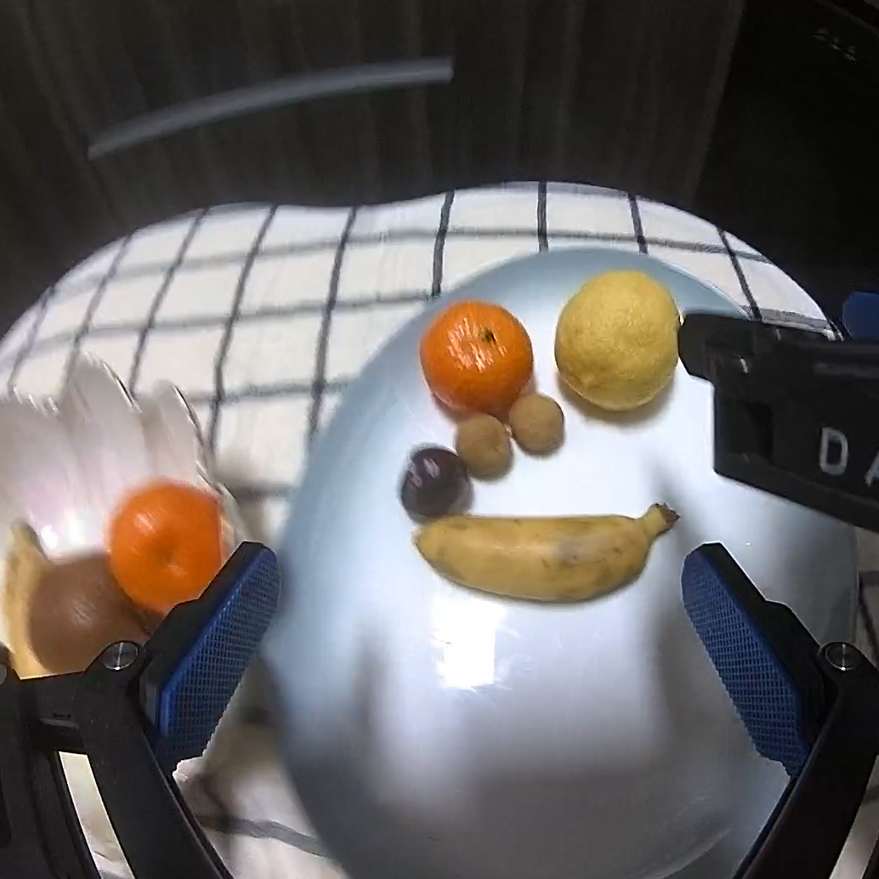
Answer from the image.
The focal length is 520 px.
From the camera's view, which way should the metal handle at (275, 93) not be slid if it is meant to get closer to the small banana at (545, 558) sideways: left or right? left
If you edit the photo so the dark plum at (434, 481) and the lemon at (617, 338) trade places, would the dark plum at (434, 481) then be on the right or left of the lemon at (617, 338)? right
Which side of the image centre has room free of the white flower-shaped bowl at (88, 422), right or left? right
If the wrist camera were aimed at the metal handle at (275, 93), which way should it pan to aim at the lemon at (617, 338), left or right? right
